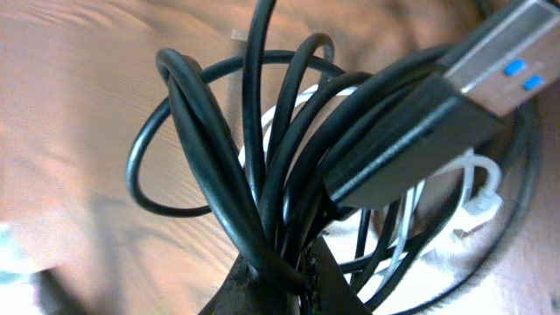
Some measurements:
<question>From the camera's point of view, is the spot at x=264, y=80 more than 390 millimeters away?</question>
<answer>no</answer>
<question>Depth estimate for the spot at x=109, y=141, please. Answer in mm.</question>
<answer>Along the camera's viewing axis, the spot at x=109, y=141 is 318 millimeters out.</answer>
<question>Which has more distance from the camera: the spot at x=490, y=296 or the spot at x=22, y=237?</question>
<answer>Between the spot at x=22, y=237 and the spot at x=490, y=296, the one lying at greater depth is the spot at x=22, y=237.</answer>
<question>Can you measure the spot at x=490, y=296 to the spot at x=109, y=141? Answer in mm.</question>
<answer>The estimated distance from the spot at x=109, y=141 to the spot at x=490, y=296 is 352 millimeters.</answer>
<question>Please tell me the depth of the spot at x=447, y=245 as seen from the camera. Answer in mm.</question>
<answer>The camera sees the spot at x=447, y=245 at a depth of 131 millimeters.</answer>
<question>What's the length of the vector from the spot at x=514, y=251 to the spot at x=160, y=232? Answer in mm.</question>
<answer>The 3D distance between the spot at x=514, y=251 and the spot at x=160, y=232 comes to 262 millimeters.</answer>
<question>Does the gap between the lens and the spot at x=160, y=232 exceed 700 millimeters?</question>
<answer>no</answer>
